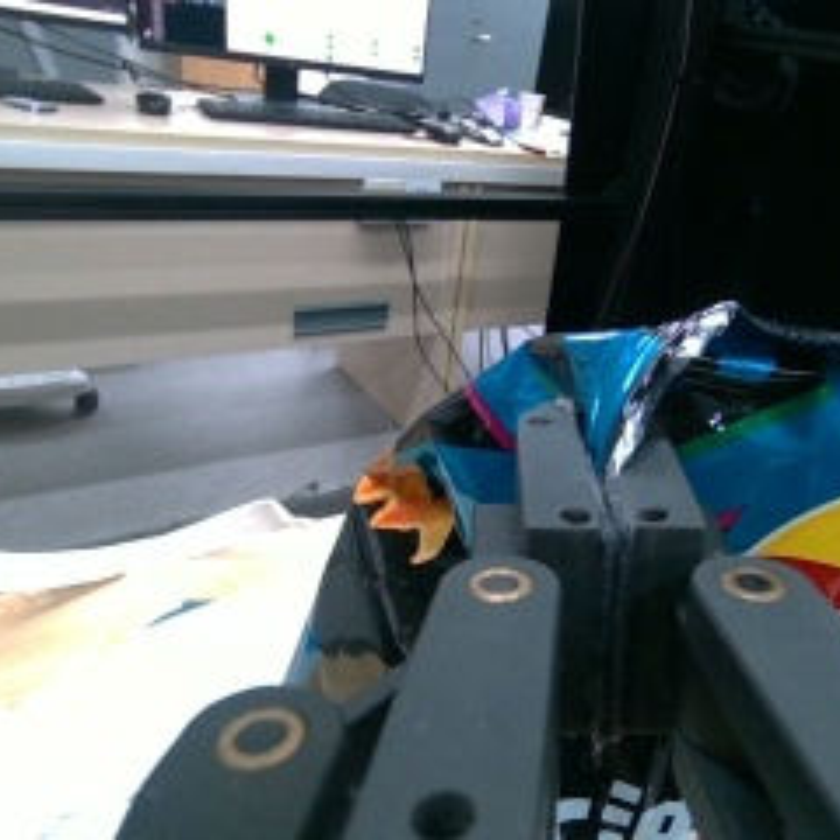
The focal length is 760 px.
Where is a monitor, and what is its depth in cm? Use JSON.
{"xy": [337, 36], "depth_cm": 162.7}
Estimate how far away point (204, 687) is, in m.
0.380
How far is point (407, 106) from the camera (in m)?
1.847
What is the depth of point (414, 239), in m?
1.579
